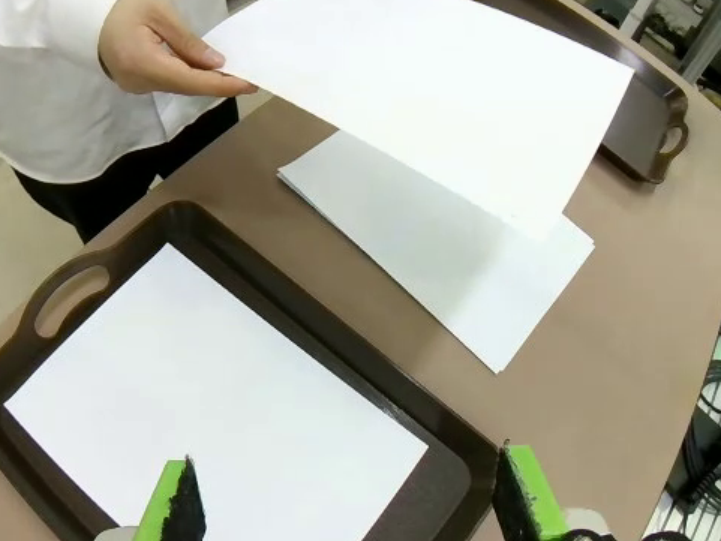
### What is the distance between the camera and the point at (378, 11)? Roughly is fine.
0.40 m

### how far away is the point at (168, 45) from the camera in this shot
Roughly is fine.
0.34 m

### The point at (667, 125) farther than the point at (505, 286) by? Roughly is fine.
0.20 m

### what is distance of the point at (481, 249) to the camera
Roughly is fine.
0.55 m

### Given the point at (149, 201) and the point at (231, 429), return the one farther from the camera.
the point at (149, 201)

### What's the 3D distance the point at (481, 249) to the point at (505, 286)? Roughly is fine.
0.05 m

